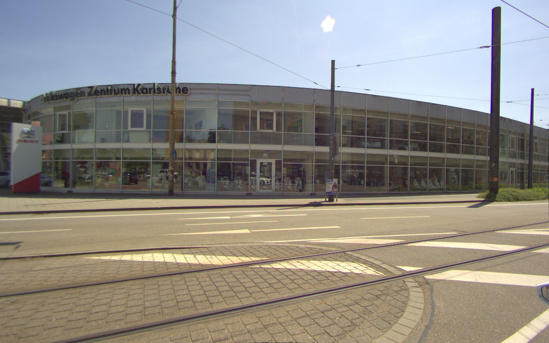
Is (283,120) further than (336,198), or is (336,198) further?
(283,120)

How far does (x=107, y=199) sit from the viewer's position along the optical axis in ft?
47.1

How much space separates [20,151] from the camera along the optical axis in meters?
19.3

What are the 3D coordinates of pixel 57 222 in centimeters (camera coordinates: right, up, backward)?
(-681, -146, -875)

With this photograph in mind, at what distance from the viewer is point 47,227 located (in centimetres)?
779

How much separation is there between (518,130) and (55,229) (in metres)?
39.6

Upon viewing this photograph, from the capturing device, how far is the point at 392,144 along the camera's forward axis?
78.4 feet

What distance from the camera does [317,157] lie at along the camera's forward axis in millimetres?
20963

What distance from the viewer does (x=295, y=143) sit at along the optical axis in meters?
19.2

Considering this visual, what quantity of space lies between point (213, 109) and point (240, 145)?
9.63ft

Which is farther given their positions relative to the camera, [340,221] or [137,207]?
[137,207]

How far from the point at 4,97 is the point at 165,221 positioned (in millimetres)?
26008

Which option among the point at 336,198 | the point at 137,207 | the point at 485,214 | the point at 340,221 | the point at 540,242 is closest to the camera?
the point at 540,242

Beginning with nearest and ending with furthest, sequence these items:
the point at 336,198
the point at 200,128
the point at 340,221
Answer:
the point at 340,221 < the point at 336,198 < the point at 200,128

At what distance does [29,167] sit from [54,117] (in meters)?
3.89

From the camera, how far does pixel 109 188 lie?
19.3m

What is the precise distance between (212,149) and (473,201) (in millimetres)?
16660

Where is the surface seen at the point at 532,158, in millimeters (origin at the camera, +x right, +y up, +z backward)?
(29544, 1645, -32480)

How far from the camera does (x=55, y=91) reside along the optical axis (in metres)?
20.9

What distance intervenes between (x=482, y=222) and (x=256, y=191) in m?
12.9

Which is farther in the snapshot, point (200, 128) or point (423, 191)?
point (423, 191)

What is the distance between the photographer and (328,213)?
10.9 m

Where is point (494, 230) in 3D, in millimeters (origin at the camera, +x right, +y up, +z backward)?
(5870, -1468, -7587)
